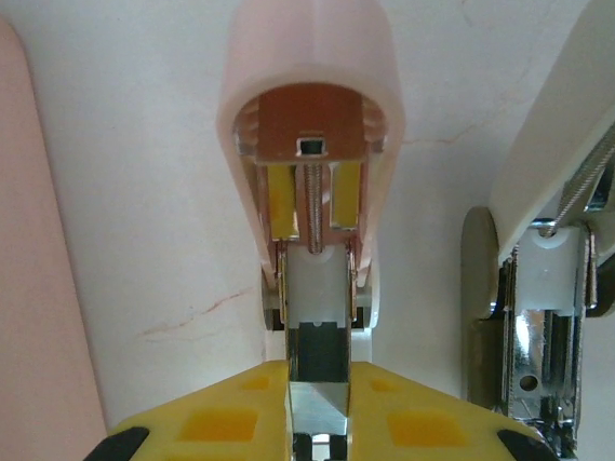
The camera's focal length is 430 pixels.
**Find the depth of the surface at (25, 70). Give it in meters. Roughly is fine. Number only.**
0.12

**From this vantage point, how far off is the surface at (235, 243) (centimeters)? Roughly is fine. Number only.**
12

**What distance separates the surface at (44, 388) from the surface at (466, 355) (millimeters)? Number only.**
105

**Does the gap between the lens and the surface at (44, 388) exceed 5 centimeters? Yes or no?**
Yes

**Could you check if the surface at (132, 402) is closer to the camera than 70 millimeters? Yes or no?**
No

